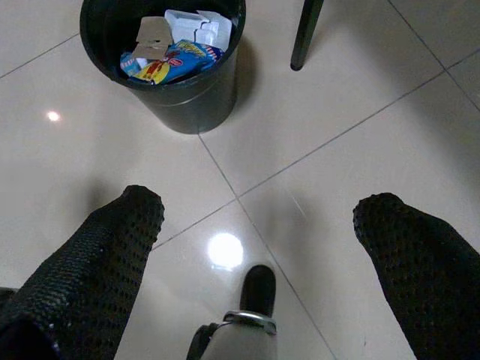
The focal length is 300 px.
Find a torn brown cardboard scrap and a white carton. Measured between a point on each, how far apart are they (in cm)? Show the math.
Torn brown cardboard scrap: at (151, 34), depth ≈ 55.0 cm
White carton: at (196, 25), depth ≈ 55.4 cm
Difference across the image ≈ 8.4 cm
Depth difference = 55.4 - 55.0 = 0.4 cm
Straight-line distance = √(difference across the image² + depth difference²) = √(8.4² + 0.4²) = 8.4 cm
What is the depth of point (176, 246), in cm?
65.7
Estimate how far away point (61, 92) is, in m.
0.73
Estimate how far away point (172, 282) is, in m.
0.64
